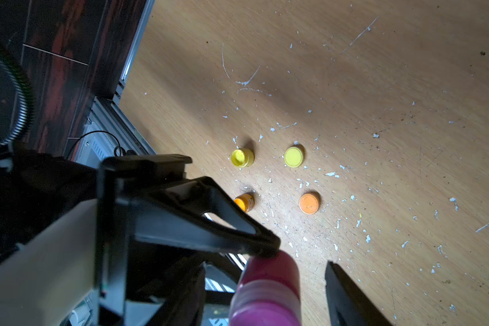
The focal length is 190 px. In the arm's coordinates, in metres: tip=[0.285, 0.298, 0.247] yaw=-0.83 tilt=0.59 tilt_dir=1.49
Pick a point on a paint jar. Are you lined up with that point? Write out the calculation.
Paint jar: at (266, 304)
Going straight down, the gripper lands at: (261, 275)
Gap right in the picture ≈ 0.007 m
Gap up in the picture ≈ -0.005 m
Picture right, in the arm's axes = (cos(yaw), sin(yaw)) = (cos(-0.83), sin(-0.83)) = (0.675, -0.738)
Picture up, in the arm's axes = (-sin(yaw), cos(yaw)) = (0.738, 0.675)
Move = gap right × picture right + gap up × picture up = 0.007 × (0.675, -0.738) + (-0.005) × (0.738, 0.675) = (0.001, -0.009) m
Target = tip + move = (0.285, 0.298) + (0.001, -0.009) = (0.286, 0.289) m
Length of the move = √(0.001² + (-0.009)²) = 0.009 m
Lined up (within 0.02 m)? 0.009 < 0.02, so yes
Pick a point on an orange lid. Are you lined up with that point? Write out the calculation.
Orange lid: at (309, 204)
Going straight down, the gripper lands at: (261, 275)
Gap right in the picture ≈ -0.018 m (measured in the arm's xy plane; from this camera angle, the point appears right of the landing spot)
Gap up in the picture ≈ -0.016 m (measured in the arm's xy plane; from this camera angle, the point appears above the landing spot)
Picture right, in the arm's axes = (cos(yaw), sin(yaw)) = (cos(-0.83), sin(-0.83)) = (0.675, -0.738)
Picture up, in the arm's axes = (-sin(yaw), cos(yaw)) = (0.738, 0.675)
Move = gap right × picture right + gap up × picture up = -0.018 × (0.675, -0.738) + (-0.016) × (0.738, 0.675) = (-0.024, 0.002) m
Target = tip + move = (0.285, 0.298) + (-0.024, 0.002) = (0.261, 0.300) m
Length of the move = √((-0.024)² + 0.002²) = 0.024 m
Lined up (within 0.02 m)? 0.024 ≥ 0.02, so no
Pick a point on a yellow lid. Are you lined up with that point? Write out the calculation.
Yellow lid: at (294, 153)
Going straight down, the gripper lands at: (261, 275)
Gap right in the picture ≈ -0.044 m (measured in the arm's xy plane; from this camera angle, the point appears right of the landing spot)
Gap up in the picture ≈ 0.060 m
Picture right, in the arm's axes = (cos(yaw), sin(yaw)) = (cos(-0.83), sin(-0.83)) = (0.675, -0.738)
Picture up, in the arm's axes = (-sin(yaw), cos(yaw)) = (0.738, 0.675)
Move = gap right × picture right + gap up × picture up = -0.044 × (0.675, -0.738) + 0.060 × (0.738, 0.675) = (0.015, 0.073) m
Target = tip + move = (0.285, 0.298) + (0.015, 0.073) = (0.300, 0.371) m
Length of the move = √(0.015² + 0.073²) = 0.075 m
Lined up (within 0.02 m)? 0.075 ≥ 0.02, so no
